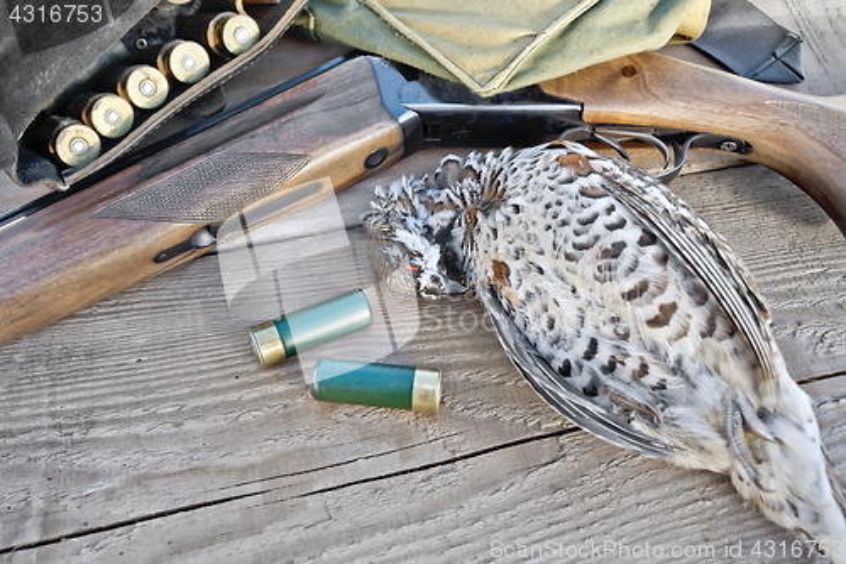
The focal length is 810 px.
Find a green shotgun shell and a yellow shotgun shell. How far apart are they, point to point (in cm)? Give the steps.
Green shotgun shell: at (378, 385), depth ≈ 36.9 cm
Yellow shotgun shell: at (104, 114), depth ≈ 37.7 cm
Difference in the image plane ≈ 17.8 cm
Depth difference = 37.7 - 36.9 = 0.8 cm
Straight-line distance = √(difference in the image plane² + depth difference²) = √(17.8² + 0.8²) = 17.8 cm
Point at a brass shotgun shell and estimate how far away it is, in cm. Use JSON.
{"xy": [310, 327], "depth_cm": 38.9}
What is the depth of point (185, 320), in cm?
41.4
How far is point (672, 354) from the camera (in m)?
0.355
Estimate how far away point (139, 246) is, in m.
0.389
